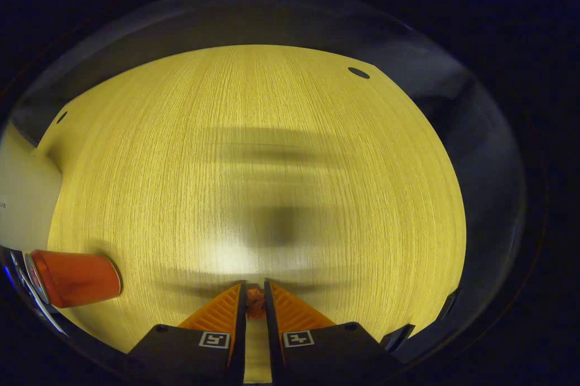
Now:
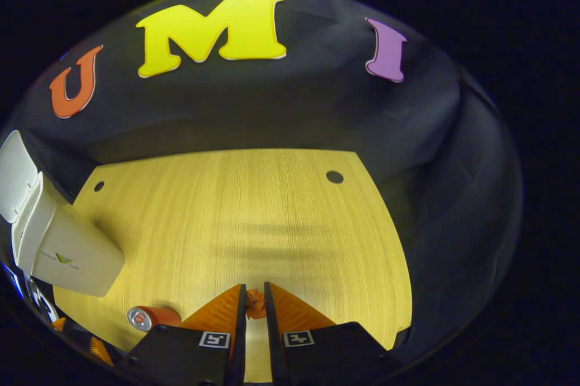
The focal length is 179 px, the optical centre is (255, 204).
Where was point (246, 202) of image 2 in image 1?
[242, 76]
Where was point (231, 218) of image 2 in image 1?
[219, 91]
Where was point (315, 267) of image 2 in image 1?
[367, 164]
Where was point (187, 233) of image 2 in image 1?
[146, 119]
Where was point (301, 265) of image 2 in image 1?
[345, 157]
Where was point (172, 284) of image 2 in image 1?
[112, 203]
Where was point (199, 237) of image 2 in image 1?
[163, 119]
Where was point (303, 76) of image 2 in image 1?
out of view
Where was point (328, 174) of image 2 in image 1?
[351, 70]
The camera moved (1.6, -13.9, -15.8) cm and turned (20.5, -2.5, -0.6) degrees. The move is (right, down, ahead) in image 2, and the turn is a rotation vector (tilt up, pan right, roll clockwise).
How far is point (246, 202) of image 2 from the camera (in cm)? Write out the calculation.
In image 1: (242, 76)
Lens distortion: too large to triangulate
Depth ≈ 44.7 cm
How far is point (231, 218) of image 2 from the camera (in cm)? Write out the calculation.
In image 1: (219, 91)
Lens distortion: too large to triangulate
Depth ≈ 41.8 cm
